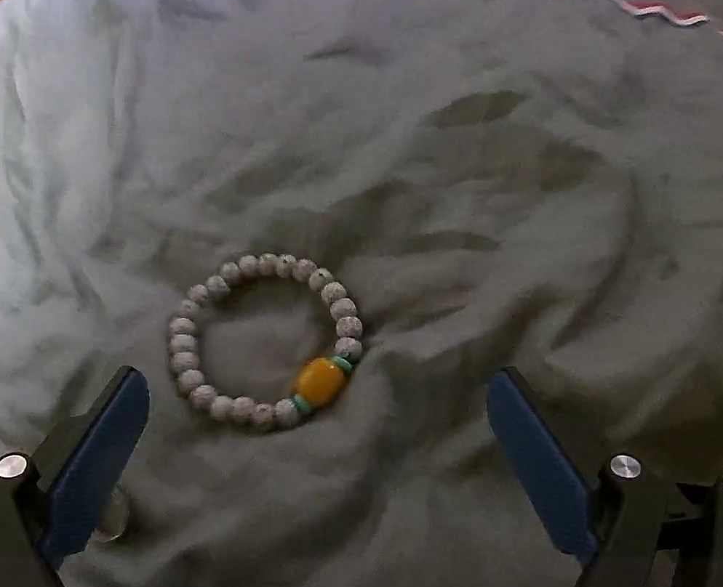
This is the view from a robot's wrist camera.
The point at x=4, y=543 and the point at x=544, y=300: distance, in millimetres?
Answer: 142 millimetres
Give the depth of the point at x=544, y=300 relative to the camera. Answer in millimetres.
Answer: 129 millimetres
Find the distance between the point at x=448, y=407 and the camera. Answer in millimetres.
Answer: 129 millimetres
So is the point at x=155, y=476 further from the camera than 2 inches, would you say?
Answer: yep
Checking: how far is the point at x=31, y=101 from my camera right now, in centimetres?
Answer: 22.5 centimetres
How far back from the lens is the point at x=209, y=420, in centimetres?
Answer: 13.6 centimetres
